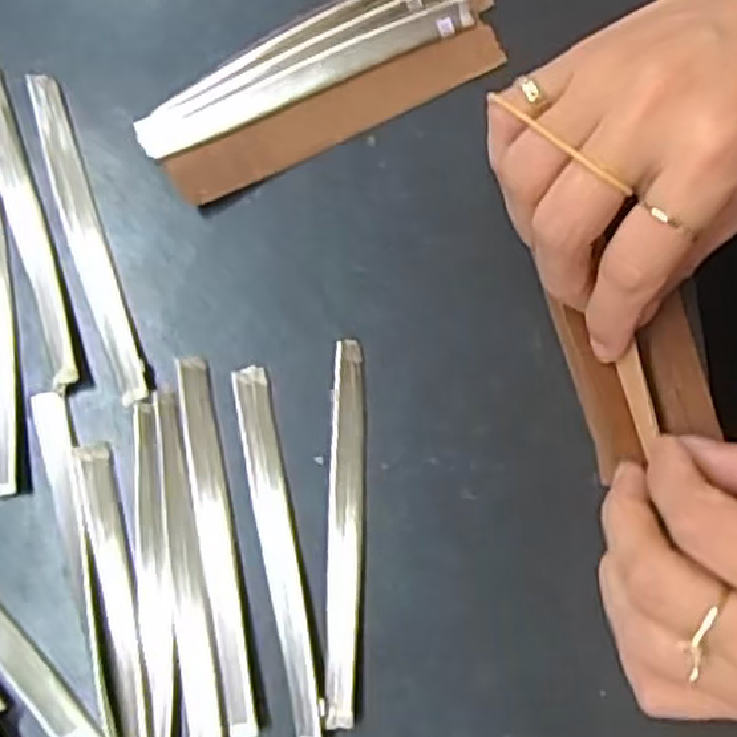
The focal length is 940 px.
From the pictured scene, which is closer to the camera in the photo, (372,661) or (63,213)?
(372,661)

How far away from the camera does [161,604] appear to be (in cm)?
30.7

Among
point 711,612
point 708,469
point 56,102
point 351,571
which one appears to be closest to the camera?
point 711,612

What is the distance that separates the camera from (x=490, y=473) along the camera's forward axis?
312 mm

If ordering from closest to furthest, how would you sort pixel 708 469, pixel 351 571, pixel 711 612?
pixel 711 612
pixel 708 469
pixel 351 571

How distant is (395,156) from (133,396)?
12.2 centimetres

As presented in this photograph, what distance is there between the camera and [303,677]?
300 mm

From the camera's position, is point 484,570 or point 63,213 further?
point 63,213

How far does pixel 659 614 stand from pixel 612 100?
5.76 inches

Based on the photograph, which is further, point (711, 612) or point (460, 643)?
point (460, 643)

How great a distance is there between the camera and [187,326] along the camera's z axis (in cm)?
32.8

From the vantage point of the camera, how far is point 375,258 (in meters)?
0.32

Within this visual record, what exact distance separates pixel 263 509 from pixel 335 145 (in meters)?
0.13

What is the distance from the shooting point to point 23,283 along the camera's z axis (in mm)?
331

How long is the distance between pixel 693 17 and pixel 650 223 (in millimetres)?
65

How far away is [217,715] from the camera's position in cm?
30.2

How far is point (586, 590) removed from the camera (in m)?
0.30

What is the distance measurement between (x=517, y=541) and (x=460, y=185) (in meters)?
0.12

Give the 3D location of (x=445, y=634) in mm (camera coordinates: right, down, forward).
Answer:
(26, 86, 304)

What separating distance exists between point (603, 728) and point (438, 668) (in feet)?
0.18

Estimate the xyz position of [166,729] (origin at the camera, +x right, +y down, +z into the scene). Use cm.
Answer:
(-6.2, 11.3, 30.2)

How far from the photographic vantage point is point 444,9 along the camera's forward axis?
32.8cm

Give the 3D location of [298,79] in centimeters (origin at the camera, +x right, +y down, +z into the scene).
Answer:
(-2.4, -10.2, 33.0)
